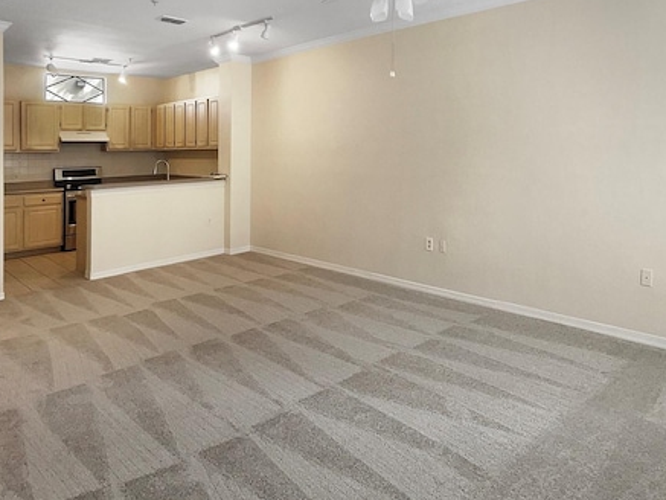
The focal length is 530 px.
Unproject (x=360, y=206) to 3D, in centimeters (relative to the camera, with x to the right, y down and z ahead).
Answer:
(32, -51, 616)

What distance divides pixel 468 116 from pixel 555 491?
3597 mm

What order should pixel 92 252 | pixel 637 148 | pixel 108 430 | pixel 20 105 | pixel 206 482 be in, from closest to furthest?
pixel 206 482
pixel 108 430
pixel 637 148
pixel 92 252
pixel 20 105

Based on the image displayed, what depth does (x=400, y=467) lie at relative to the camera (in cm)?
252

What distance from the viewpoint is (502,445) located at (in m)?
2.72

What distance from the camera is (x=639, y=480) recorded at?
8.01 feet

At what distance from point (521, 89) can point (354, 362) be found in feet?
9.31

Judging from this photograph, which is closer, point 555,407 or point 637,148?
point 555,407

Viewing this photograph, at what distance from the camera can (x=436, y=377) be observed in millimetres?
3511

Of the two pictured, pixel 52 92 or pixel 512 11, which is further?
pixel 52 92

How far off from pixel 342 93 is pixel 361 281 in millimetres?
2220

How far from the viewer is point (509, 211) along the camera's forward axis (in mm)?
4848

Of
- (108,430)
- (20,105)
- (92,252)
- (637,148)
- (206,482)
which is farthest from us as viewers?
(20,105)

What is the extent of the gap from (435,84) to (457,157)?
0.79m

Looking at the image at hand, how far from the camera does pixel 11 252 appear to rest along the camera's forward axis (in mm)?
7094

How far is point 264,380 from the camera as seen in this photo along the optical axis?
345 cm

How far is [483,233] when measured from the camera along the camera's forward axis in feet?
16.6

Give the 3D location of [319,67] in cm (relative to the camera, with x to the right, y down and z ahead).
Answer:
(-17, -224, 642)

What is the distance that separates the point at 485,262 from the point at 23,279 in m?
5.11

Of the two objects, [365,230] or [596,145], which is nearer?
[596,145]

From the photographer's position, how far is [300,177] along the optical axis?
269 inches

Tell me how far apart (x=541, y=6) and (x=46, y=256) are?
678 cm

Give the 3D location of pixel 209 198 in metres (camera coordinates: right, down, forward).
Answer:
(-1.71, -0.71, 7.27)
